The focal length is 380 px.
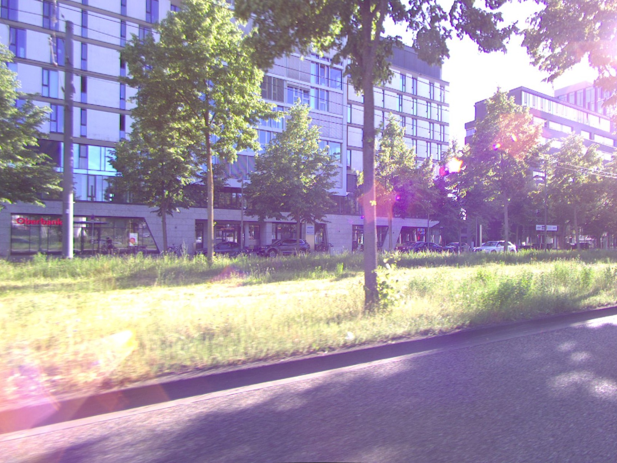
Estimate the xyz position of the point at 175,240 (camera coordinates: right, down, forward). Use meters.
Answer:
(-13.59, 0.93, 39.41)

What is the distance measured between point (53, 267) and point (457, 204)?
35804 mm

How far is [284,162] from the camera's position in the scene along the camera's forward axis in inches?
1105

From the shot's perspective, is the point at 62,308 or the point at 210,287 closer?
the point at 62,308

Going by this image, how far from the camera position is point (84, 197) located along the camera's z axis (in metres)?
36.0

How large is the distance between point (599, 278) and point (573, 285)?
2134 millimetres

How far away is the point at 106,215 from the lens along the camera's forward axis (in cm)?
3678

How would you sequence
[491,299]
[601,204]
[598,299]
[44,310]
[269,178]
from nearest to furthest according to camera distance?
1. [491,299]
2. [44,310]
3. [598,299]
4. [269,178]
5. [601,204]

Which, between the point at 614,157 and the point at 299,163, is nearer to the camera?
the point at 299,163

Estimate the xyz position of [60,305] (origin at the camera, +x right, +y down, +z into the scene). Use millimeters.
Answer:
(-4669, 1332, 7345)

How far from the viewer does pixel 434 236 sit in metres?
58.1

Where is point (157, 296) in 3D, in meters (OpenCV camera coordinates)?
(-3.21, 1.32, 8.21)

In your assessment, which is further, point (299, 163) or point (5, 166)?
point (299, 163)

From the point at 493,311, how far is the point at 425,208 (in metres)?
28.9

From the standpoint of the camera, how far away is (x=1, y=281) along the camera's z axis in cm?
1087

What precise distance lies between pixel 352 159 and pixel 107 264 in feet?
132

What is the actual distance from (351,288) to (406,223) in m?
47.4

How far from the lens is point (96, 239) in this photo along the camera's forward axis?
1428 inches

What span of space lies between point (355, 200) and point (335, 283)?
88.3 feet

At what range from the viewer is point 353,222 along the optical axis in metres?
50.2

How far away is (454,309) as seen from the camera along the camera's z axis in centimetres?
622

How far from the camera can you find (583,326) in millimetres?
6267

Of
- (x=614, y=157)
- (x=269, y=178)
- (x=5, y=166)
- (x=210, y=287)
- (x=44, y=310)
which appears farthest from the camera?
(x=614, y=157)
